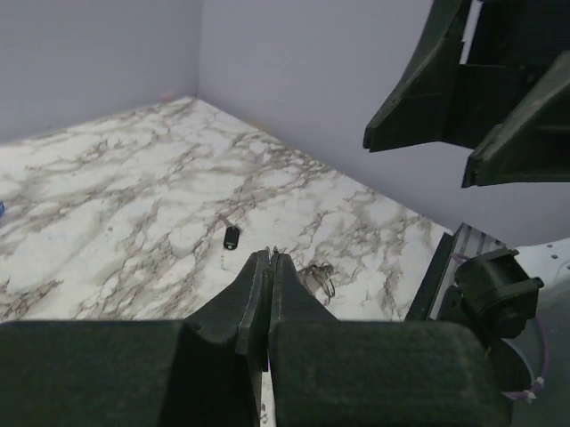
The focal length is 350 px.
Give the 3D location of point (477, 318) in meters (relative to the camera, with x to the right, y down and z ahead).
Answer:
(0.221, 0.117, 0.403)

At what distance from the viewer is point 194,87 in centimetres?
93.2

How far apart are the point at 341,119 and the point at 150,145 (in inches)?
15.92

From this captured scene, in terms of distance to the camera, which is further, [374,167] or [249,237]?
[374,167]

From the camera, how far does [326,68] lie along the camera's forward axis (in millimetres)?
732

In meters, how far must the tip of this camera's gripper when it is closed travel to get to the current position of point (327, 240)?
0.46

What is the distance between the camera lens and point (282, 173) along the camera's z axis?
2.395ft

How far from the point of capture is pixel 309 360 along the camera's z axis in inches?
1.26

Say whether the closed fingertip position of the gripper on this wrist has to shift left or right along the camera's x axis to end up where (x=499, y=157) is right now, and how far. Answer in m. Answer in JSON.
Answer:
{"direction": "right", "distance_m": 0.095}

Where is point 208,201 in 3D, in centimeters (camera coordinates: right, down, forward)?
(-13.7, -2.8, 60.6)

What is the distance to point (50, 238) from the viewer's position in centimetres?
47.0

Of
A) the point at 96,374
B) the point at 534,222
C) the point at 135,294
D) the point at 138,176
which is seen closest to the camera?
the point at 96,374

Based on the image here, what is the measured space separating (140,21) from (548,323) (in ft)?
3.08

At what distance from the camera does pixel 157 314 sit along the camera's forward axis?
1.385ft

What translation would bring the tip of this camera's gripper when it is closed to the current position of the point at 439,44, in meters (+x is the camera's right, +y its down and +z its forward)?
(0.092, -0.116, 0.044)

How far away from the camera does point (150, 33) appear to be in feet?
2.42

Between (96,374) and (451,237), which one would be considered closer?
(96,374)

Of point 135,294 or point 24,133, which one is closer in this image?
point 135,294

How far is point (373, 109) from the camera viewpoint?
0.72m

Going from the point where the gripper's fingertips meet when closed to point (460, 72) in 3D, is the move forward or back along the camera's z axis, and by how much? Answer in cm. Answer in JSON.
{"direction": "forward", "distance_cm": 6.5}

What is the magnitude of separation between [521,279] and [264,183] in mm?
450

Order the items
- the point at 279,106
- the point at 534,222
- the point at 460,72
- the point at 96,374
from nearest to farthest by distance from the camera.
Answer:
the point at 96,374 < the point at 460,72 < the point at 534,222 < the point at 279,106

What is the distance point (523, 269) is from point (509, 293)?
0.04m

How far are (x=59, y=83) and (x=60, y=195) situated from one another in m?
0.25

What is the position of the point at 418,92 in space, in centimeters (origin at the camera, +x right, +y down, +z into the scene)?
(7.4, -7.1, 19.6)

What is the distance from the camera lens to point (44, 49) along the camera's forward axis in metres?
0.59

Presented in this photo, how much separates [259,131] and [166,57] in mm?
272
